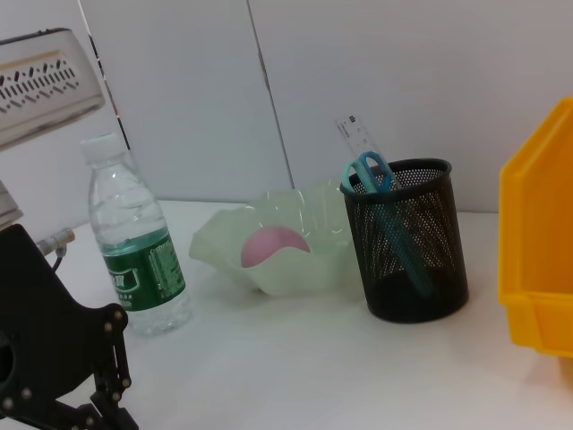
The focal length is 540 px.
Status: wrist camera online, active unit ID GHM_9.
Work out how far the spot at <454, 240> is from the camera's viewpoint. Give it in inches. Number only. 15.9
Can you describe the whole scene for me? A white tabletop stands in front of pale wall panels. On it are a clear bottle with a green label, a pale green wavy-edged bowl with a pink rounded object inside, and a black mesh holder containing blue-handled scissors and a clear ruler. A yellow plastic object shows at the right edge, and dark and light gripper parts show at the left.
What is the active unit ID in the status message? GHM_9
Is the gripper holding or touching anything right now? The gripper doesn't appear to be holding anything.
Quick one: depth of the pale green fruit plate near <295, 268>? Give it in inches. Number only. 18.2
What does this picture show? It shows a white table with a bottle, a pale green bowl, a black mesh pen holder and part of a yellow plastic object, seen from beside a robot gripper.
